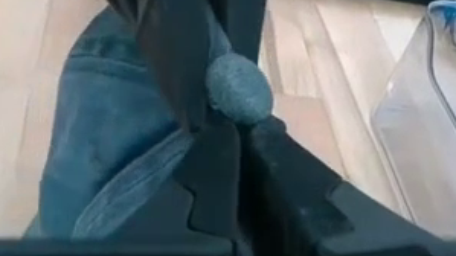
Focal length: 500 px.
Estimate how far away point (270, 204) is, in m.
0.077
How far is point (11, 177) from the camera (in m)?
0.307
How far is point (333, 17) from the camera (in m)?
0.510
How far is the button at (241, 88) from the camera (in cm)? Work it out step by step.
True size ≈ 1.4 cm
Edge pixels: (206, 88), (270, 88)
Apparent size = 270 − 206 = 64 px
Distance = focal length × true size ÷ apparent size = 500 × 1.4 ÷ 64 = 10.9 cm
